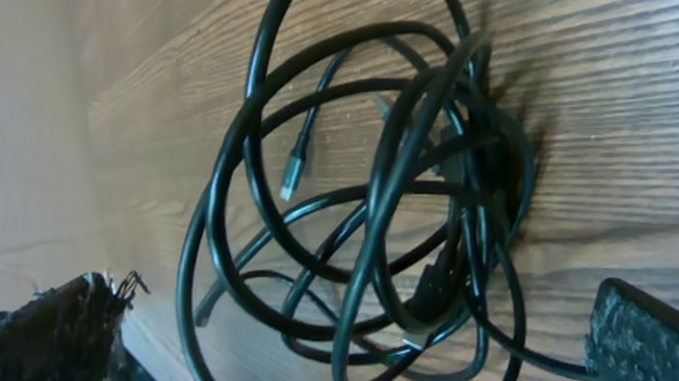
Query: How far left/right must the TCP travel to sit in line with the small plug at pixel (295, 162)?
Result: 1.6 inches to the left.
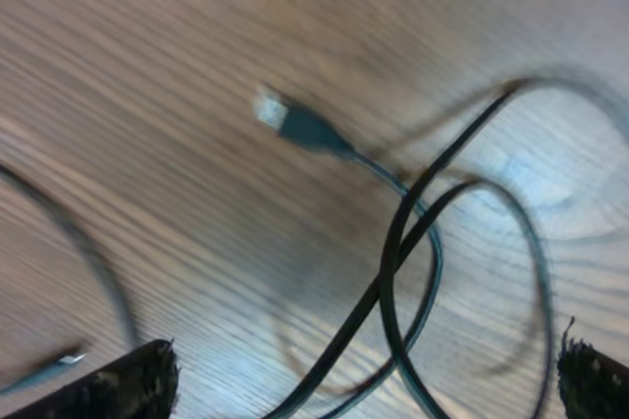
Query: How far left/right must the TCP travel to sit in line with the small plug at pixel (303, 128)?
Result: 1.3 inches to the left.
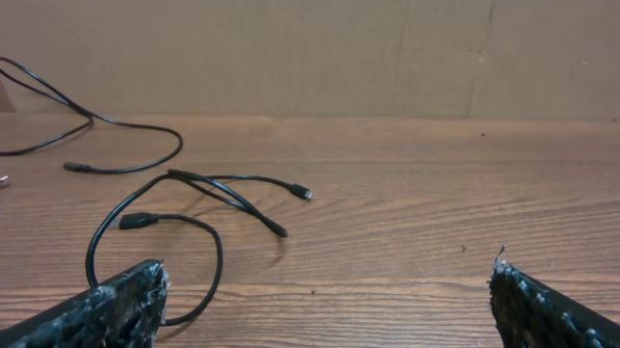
Query: How far left/right must the TCP travel to sit in line with the small plug at pixel (302, 191)?
Result: 1.5 inches to the left.
